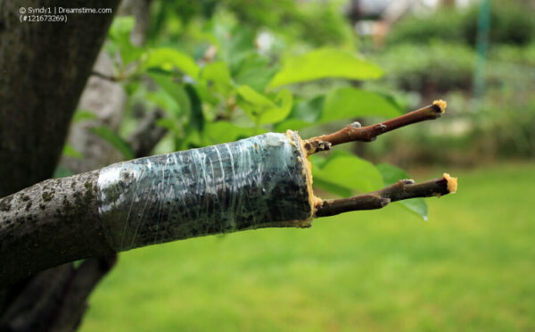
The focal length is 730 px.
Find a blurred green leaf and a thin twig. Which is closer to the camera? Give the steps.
Blurred green leaf: at (325, 67), depth ~ 55.2 cm
Thin twig: at (373, 130), depth ~ 39.8 cm
Comparison: 39.8 < 55.2
Closer: thin twig
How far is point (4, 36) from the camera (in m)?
0.51
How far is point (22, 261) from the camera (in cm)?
41.7
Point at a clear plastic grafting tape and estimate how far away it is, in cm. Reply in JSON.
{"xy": [207, 191], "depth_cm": 40.5}
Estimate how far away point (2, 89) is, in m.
0.52
